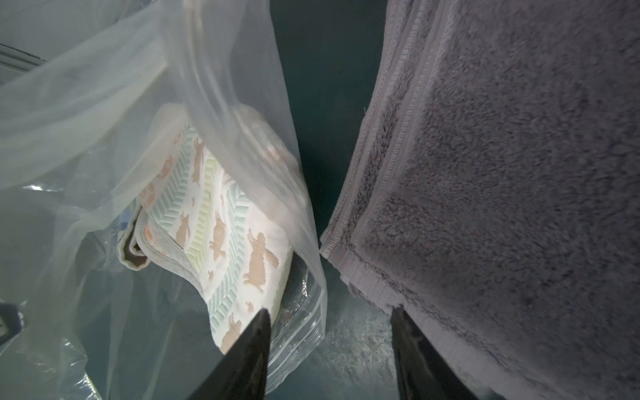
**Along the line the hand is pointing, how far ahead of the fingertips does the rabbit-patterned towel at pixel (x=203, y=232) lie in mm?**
approximately 109 mm

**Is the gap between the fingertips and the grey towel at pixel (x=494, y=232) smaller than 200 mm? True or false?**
true

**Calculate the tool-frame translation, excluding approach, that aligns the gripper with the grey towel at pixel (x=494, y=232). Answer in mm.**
right by 80 mm, up by 28 mm

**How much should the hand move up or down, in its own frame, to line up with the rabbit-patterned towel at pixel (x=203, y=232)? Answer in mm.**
down by 32 mm

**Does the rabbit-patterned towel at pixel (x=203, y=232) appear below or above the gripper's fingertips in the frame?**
above

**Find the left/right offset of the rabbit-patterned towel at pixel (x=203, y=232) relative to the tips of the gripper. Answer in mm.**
left by 111 mm

